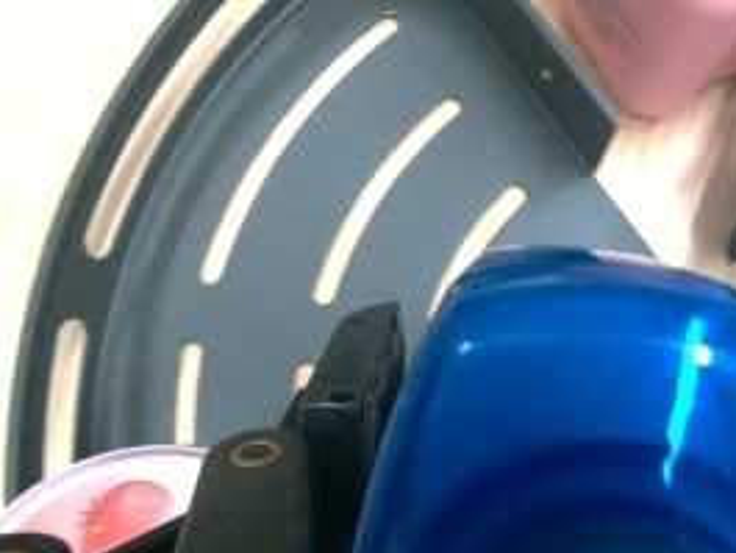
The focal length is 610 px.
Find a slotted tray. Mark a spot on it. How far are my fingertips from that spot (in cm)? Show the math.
Where the fingertips would meet: at (504, 374), depth ≈ 11.4 cm
Slotted tray: at (467, 95), depth ≈ 21.7 cm
Ahead = object depth − fingertip depth = 21.7 − 11.4 = 10.3 cm
Right of the fingertips ≈ -0.4 cm
Down from the fingertips ≈ -9.3 cm
Straight-line distance = √(ahead² + right² + down²) = √(10.3² + (-0.4)² + (-9.3)²) = 13.9 cm
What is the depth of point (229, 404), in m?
0.200
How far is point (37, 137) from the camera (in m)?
0.219
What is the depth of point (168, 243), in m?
0.209
